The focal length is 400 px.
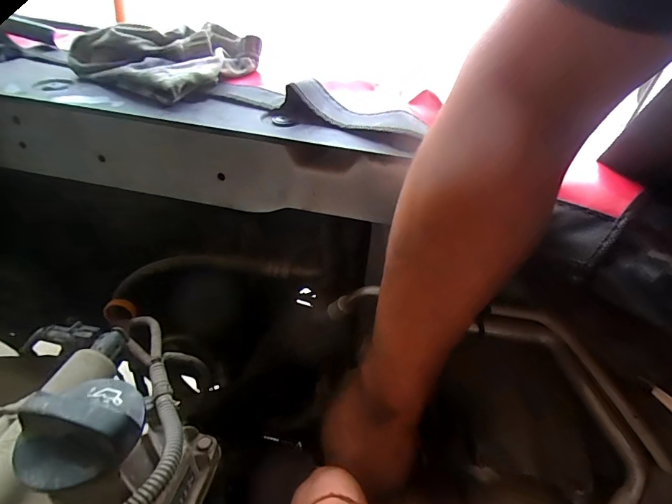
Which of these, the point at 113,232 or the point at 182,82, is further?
the point at 113,232

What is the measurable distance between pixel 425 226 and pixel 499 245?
44 millimetres

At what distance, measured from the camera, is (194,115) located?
32.9cm

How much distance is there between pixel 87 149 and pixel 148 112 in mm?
91

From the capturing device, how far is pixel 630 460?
0.882 ft

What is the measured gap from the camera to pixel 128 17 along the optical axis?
907 millimetres

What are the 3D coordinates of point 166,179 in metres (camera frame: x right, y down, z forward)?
(-0.156, -0.066, 0.368)

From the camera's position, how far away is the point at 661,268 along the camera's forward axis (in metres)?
0.222

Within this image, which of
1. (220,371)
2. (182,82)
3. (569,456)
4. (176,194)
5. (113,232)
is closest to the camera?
(569,456)

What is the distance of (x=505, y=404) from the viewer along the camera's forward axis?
0.332m

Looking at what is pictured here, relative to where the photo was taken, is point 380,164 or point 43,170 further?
point 43,170

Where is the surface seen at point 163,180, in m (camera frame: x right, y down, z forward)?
(-0.159, -0.066, 0.369)

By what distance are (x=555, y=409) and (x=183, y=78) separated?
41.3 centimetres

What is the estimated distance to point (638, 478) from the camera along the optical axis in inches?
10.31

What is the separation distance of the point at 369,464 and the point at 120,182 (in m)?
0.337

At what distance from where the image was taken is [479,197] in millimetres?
222

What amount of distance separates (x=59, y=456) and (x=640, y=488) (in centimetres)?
33.8

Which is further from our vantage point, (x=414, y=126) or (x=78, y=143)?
(x=78, y=143)

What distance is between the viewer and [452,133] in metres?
0.207

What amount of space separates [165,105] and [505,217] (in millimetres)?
285

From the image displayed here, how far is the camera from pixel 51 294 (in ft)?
1.950

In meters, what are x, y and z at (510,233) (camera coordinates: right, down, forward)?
(0.101, -0.011, 0.231)

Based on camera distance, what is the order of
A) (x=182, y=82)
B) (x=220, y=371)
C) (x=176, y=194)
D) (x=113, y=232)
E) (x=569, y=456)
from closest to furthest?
(x=569, y=456), (x=182, y=82), (x=176, y=194), (x=113, y=232), (x=220, y=371)
